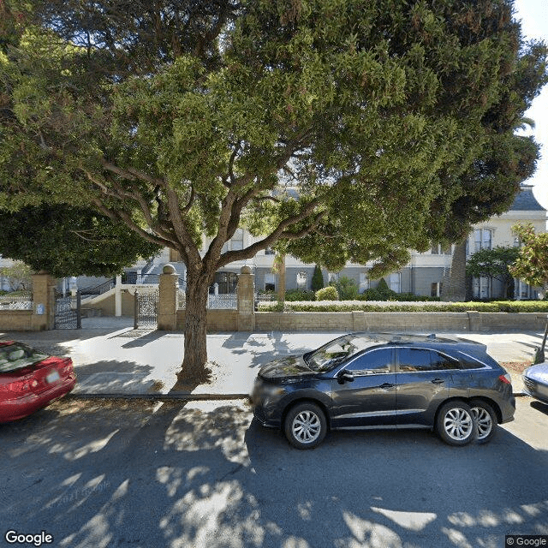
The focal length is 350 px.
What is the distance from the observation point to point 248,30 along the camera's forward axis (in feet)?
19.8

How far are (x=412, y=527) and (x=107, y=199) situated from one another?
8687 millimetres

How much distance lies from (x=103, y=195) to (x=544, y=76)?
10100 millimetres

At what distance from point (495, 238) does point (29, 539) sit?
32.1m

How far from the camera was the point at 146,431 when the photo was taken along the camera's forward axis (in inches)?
233

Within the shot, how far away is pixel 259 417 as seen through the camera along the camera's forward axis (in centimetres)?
554

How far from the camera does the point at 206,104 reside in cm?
569

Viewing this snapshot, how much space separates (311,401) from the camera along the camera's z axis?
539 cm

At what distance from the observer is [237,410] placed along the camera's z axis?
22.4 feet

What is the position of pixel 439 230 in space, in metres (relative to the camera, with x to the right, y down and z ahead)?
(3.96, -1.03, 8.41)

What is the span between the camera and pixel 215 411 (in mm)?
6832

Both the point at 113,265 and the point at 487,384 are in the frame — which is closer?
the point at 487,384

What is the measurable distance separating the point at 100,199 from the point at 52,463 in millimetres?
5740

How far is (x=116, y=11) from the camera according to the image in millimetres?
7000

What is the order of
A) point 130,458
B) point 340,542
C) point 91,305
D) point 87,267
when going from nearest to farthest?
1. point 340,542
2. point 130,458
3. point 87,267
4. point 91,305

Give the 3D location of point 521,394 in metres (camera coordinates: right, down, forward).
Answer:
(5.38, 2.62, 7.67)

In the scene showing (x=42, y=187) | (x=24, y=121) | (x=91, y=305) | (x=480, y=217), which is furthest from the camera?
(x=91, y=305)

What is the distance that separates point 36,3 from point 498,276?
29184 mm

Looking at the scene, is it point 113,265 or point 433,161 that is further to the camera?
point 113,265

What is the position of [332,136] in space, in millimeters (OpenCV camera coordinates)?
(1160, -2719, 6965)

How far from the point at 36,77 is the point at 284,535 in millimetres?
8209

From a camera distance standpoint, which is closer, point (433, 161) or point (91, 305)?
point (433, 161)

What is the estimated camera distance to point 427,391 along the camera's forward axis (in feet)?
17.7
